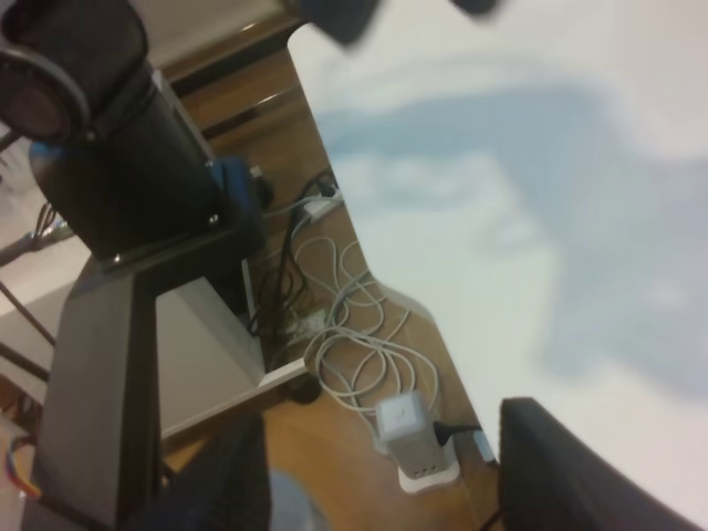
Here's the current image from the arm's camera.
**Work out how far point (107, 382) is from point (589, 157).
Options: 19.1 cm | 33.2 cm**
33.2 cm

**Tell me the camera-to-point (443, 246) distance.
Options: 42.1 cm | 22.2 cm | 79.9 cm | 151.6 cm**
42.1 cm

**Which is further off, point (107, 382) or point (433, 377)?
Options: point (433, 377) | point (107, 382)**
point (433, 377)

